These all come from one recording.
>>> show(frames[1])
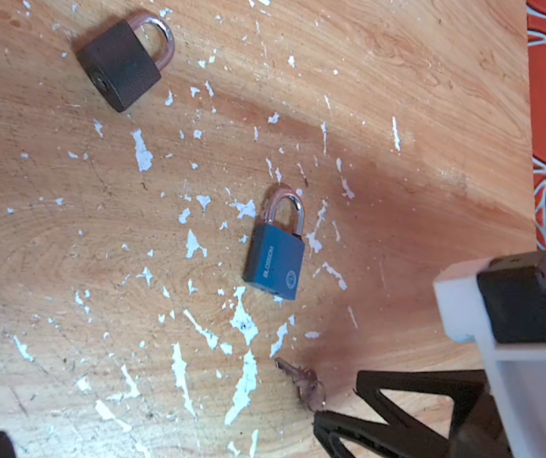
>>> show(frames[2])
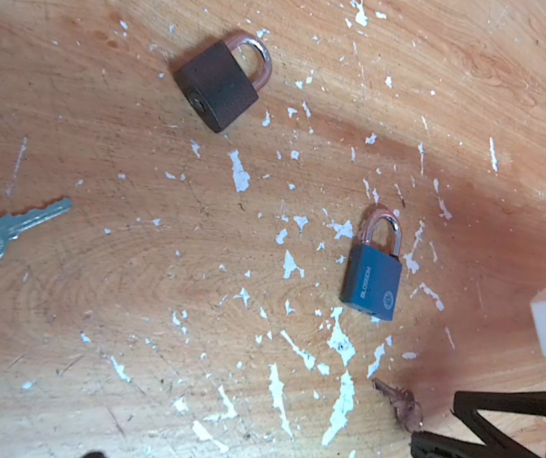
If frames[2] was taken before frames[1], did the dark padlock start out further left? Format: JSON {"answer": "no"}
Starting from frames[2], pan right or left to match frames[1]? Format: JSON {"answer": "right"}
